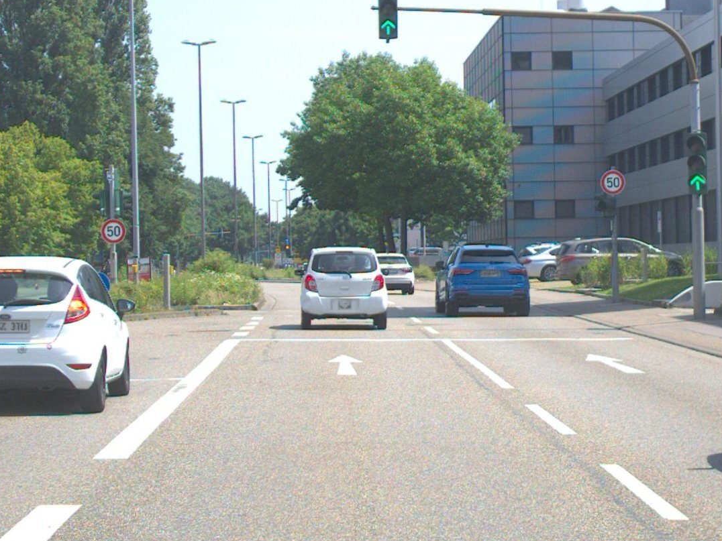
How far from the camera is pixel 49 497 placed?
13.9m

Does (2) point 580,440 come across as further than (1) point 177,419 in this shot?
No

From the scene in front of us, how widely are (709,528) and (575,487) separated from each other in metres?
2.11

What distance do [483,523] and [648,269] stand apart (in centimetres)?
5550

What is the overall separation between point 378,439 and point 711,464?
2970mm

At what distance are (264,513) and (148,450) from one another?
4153mm

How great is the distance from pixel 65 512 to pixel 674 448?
5.64 meters

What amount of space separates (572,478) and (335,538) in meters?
3.33

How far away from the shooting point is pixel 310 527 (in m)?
12.3

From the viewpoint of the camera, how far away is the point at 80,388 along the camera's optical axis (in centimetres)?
2152

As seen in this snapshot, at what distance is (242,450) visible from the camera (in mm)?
17096

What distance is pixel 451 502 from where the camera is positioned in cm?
1361

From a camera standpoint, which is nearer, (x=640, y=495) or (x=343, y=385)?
(x=640, y=495)

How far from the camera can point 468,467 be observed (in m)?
15.7

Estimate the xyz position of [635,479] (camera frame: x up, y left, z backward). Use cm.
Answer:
(-134, -177, -1476)

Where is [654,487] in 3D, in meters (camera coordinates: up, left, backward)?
(-1.34, -1.83, -14.27)

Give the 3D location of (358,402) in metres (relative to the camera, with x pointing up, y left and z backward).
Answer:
(-1.26, 0.02, -21.99)

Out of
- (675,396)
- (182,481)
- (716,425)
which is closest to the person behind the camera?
(182,481)

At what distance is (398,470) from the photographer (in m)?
15.4

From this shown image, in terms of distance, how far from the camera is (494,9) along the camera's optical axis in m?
42.7

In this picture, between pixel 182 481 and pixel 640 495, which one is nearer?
pixel 640 495

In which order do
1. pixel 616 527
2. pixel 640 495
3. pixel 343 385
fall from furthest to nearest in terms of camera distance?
pixel 343 385 > pixel 640 495 > pixel 616 527

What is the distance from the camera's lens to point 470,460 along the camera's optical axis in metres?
16.2
